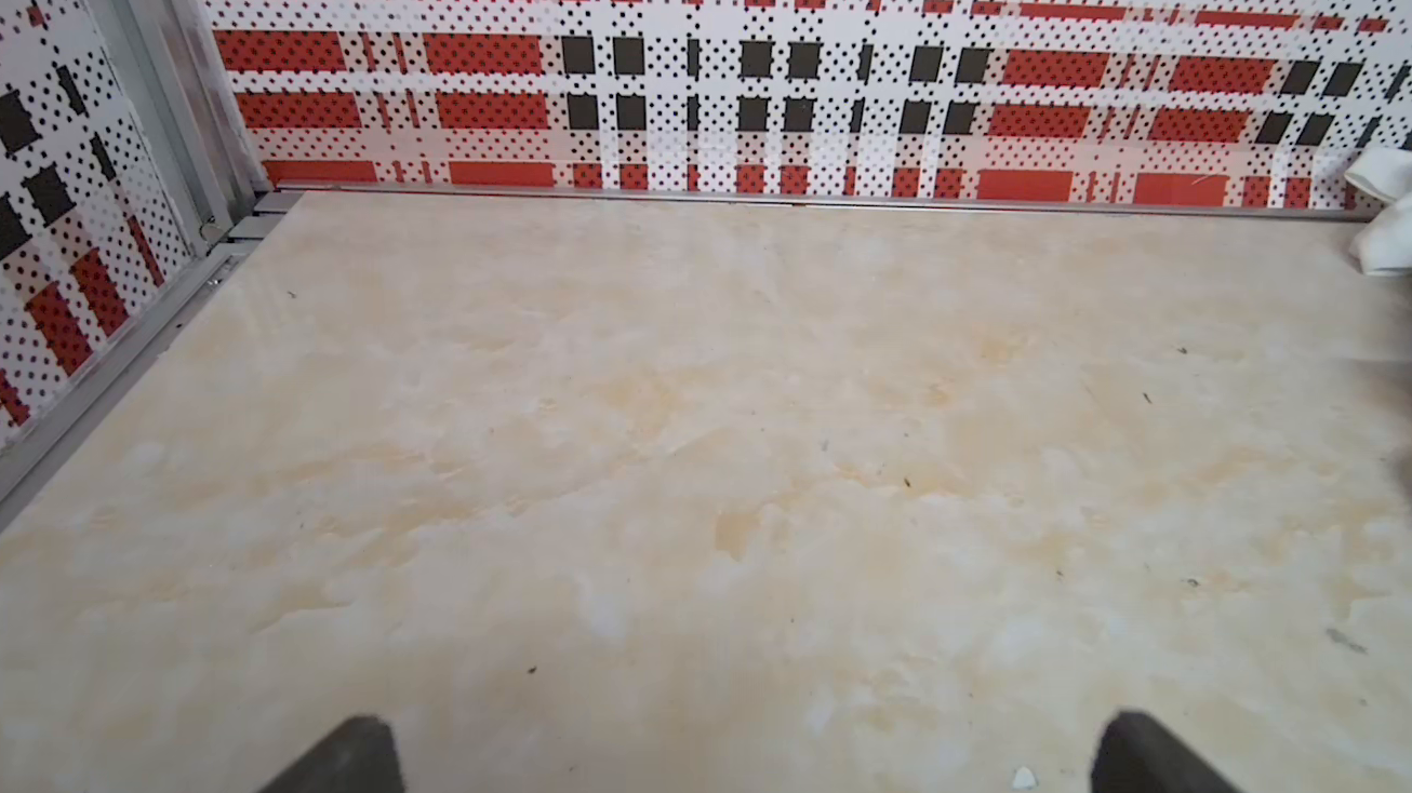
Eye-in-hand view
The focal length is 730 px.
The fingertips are 11.1cm off the table.
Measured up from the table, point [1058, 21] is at 9.2cm.
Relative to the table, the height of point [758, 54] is 6.7cm.
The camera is 20.9cm above the table.
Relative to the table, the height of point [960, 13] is 9.4cm.
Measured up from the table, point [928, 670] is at 0.0cm.
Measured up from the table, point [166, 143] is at 2.5cm.
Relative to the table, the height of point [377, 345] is 0.0cm.
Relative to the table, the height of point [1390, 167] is 1.7cm.
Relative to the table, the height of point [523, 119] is 2.5cm.
